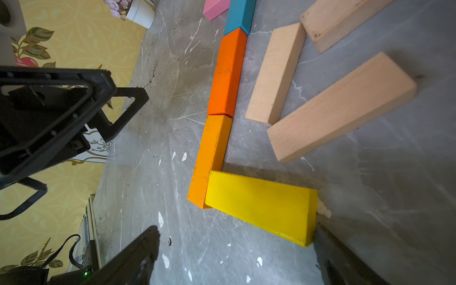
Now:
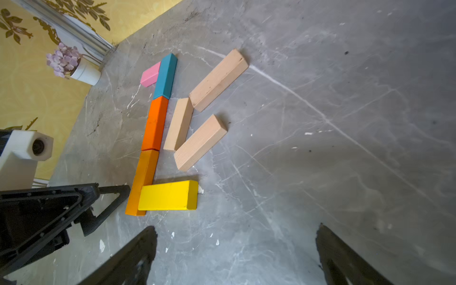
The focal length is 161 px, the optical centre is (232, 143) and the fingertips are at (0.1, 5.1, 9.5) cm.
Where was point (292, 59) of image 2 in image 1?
out of view
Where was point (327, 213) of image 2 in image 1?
out of view
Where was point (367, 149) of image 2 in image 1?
out of view
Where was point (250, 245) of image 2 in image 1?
out of view
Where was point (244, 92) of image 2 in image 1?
out of view
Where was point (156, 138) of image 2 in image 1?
[230, 98]
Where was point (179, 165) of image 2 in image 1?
[280, 152]
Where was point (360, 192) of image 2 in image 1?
out of view
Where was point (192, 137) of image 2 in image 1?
[315, 102]
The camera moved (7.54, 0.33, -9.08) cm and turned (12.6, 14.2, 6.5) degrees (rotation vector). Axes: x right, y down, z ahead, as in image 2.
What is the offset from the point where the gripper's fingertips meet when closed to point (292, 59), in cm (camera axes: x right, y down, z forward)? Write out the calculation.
In image 1: out of view, so can't triangulate
Estimated depth ≈ 18.5 cm
Right of the camera ≈ 6.9 cm
Down from the camera ≈ -9.0 cm
Offset = (right, down, depth) - fingertips = (6.9, -9.0, 18.5) - (0.1, 5.1, 9.5) = (6.8, -14.1, 9.0) cm
Would the fingertips close on that exact spot? no
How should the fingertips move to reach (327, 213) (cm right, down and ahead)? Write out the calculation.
In image 1: out of view, so can't triangulate
Estimated depth ≈ 12.5 cm
Right of the camera ≈ 7.3 cm
Down from the camera ≈ 5.0 cm
Offset = (right, down, depth) - fingertips = (7.3, 5.0, 12.5) - (0.1, 5.1, 9.5) = (7.2, -0.1, 3.0) cm
Would the fingertips close on that exact spot? no
